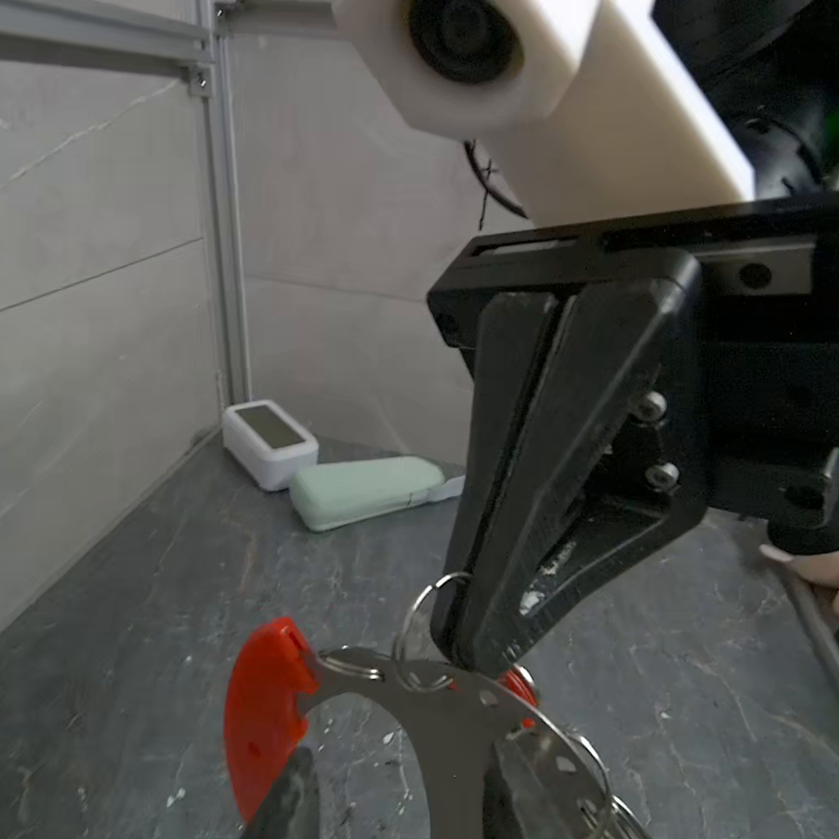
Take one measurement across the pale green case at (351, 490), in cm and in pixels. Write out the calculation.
Physical size ~ 18.1 cm
Endpoints: (293, 505), (443, 467)
Apparent size = sqrt((443 - 293)**2 + (505 - 467)**2) = 155 px
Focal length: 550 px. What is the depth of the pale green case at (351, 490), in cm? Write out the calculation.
Distance = focal length * physical size / apparent size = 550 * 18.1 / 155 = 64.2 cm
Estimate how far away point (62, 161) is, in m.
0.476
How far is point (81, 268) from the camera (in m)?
0.515
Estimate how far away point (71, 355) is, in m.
0.521
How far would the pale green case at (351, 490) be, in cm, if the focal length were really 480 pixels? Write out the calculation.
Distance = focal length * physical size / apparent size = 480 * 18.1 / 155 = 56.1 cm
